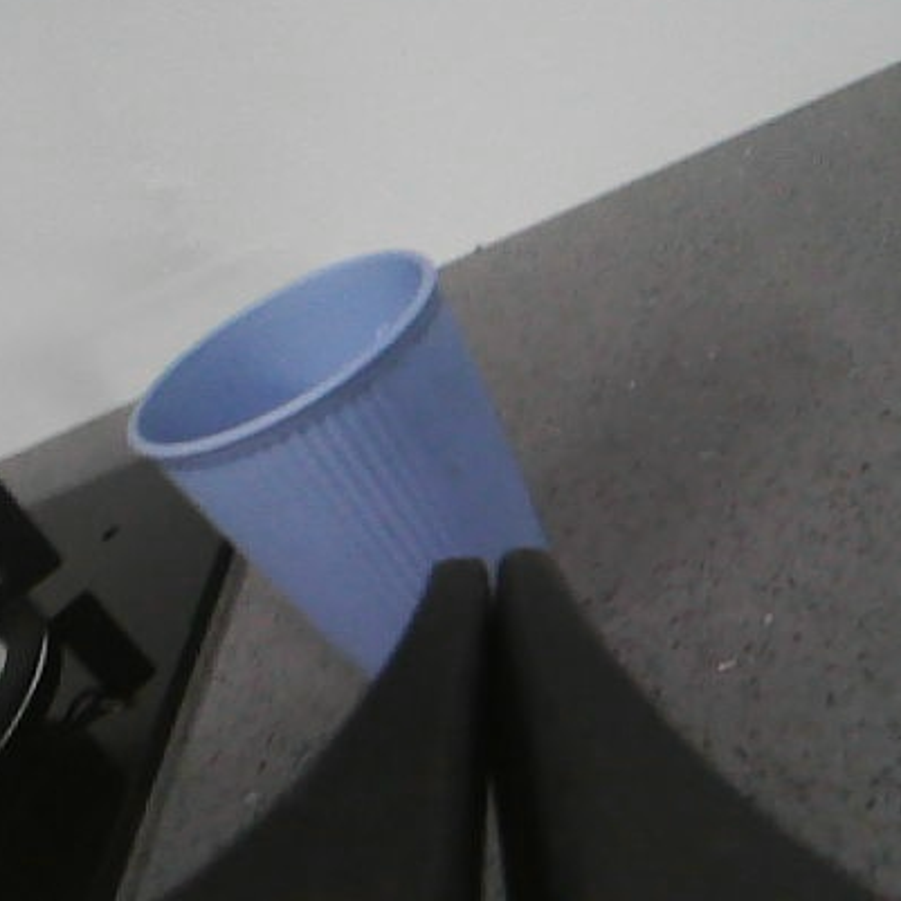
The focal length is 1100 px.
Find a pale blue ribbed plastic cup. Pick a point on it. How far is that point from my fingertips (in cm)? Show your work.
Where the fingertips would meet: at (502, 637), depth ≈ 11.7 cm
Pale blue ribbed plastic cup: at (331, 428), depth ≈ 23.1 cm
Ahead = object depth − fingertip depth = 23.1 − 11.7 = 11.4 cm
Right of the fingertips ≈ -3.5 cm
Down from the fingertips ≈ -1.3 cm
Total distance = √(ahead² + right² + down²) = √(11.4² + (-3.5)² + (-1.3)²) = 12.0 cm
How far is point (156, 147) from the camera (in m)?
0.563
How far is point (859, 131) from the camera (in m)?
0.497
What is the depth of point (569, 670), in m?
0.087
